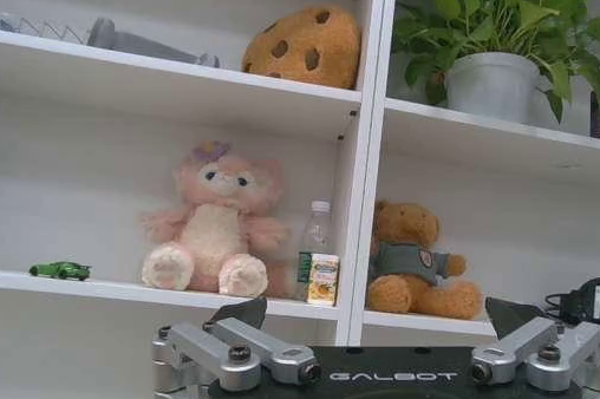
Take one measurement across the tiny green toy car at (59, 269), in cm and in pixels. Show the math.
Actual size ≈ 8.0 cm
Endpoints: (31, 267), (90, 272)
Size in pixels = √((90 - 31)² + (272 - 267)²) = 59 px
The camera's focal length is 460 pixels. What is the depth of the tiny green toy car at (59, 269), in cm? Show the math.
Distance from the camera = focal length × actual size / size in pixels = 460 × 8.0 / 59 = 62.4 cm
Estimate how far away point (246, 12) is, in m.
0.979
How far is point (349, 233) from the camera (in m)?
0.712
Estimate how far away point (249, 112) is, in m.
0.834
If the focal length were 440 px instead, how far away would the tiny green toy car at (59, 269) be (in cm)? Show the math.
Distance from the camera = focal length × actual size / size in pixels = 440 × 8.0 / 59 = 59.7 cm
